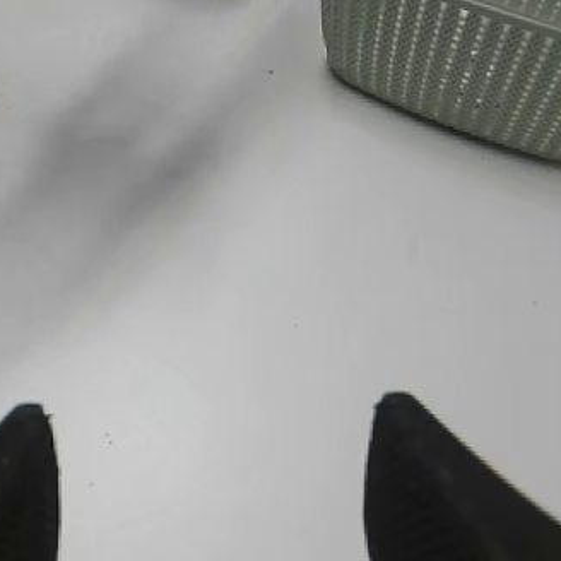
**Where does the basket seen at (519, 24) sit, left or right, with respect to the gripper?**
Looks like right.

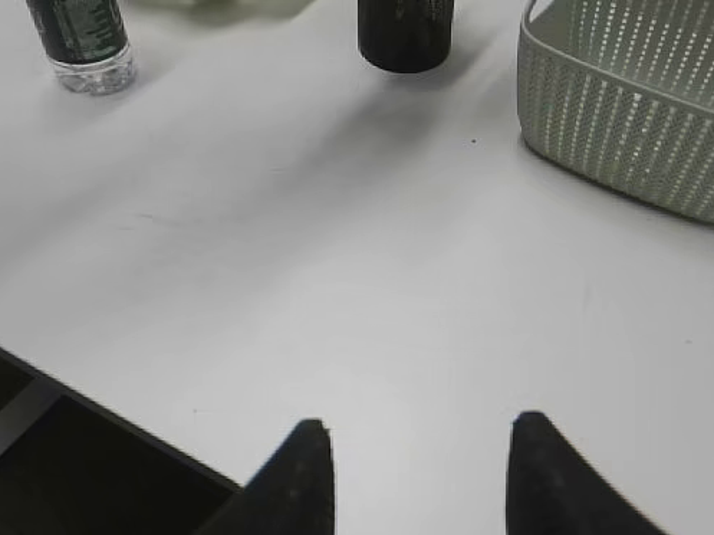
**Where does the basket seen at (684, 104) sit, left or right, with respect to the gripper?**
Looks like right.

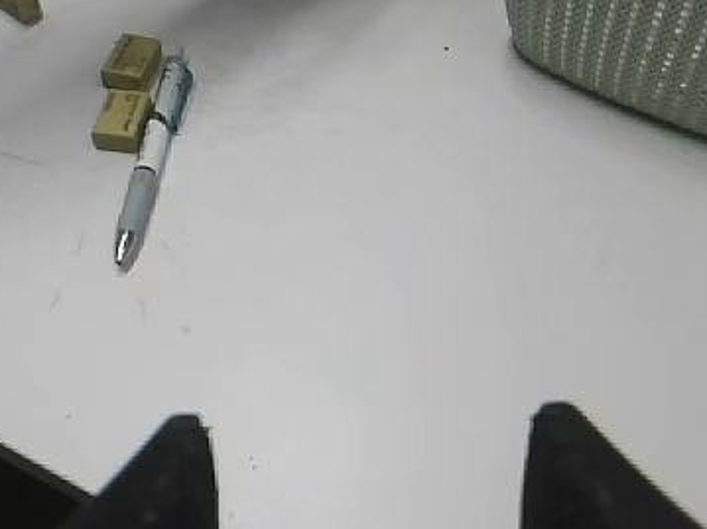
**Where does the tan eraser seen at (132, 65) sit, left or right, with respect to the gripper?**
Looks like left.

